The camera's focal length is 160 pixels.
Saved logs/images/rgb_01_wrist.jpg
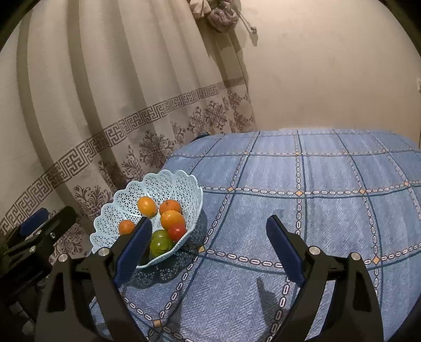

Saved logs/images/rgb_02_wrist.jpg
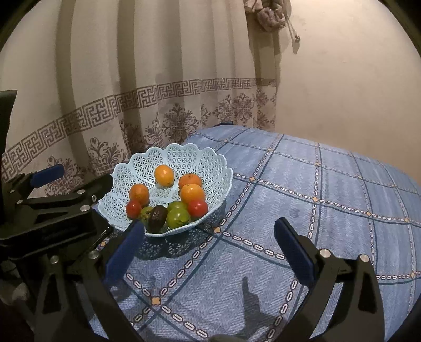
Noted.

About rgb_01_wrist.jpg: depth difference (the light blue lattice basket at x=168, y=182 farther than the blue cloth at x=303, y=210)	10.7 cm
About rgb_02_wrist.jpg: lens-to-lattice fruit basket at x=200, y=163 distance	31.0 cm
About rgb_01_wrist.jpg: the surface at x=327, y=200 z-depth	20.7 cm
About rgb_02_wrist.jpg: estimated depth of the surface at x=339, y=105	70.5 cm
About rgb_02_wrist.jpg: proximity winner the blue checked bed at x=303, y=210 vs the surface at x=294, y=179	the blue checked bed at x=303, y=210
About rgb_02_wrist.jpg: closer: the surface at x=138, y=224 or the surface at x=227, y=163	the surface at x=138, y=224
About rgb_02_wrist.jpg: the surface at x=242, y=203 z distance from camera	25.3 cm
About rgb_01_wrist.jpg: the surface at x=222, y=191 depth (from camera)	30.6 cm
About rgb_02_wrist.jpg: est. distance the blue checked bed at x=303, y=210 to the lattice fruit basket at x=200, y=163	20.5 cm
